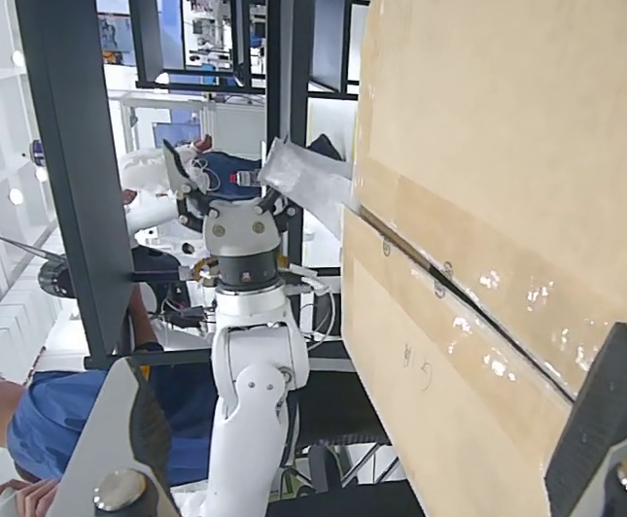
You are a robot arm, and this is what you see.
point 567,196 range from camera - 0.119 m
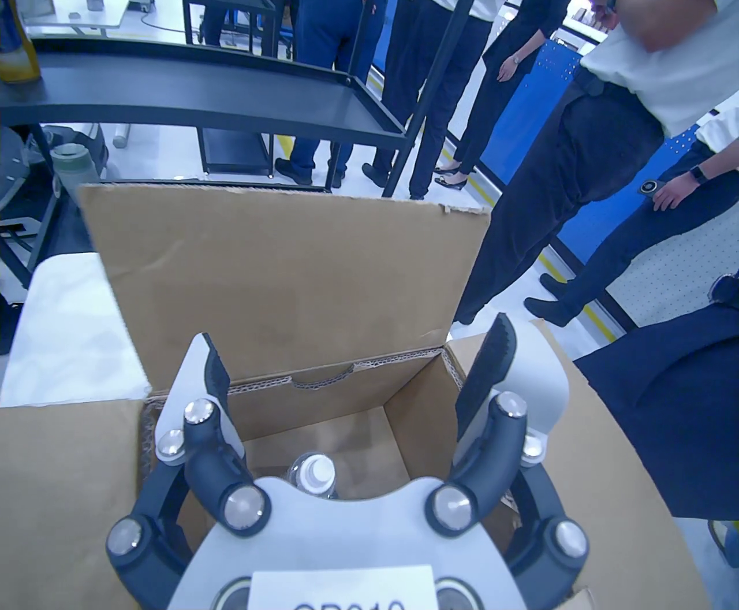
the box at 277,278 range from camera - 0.145 m
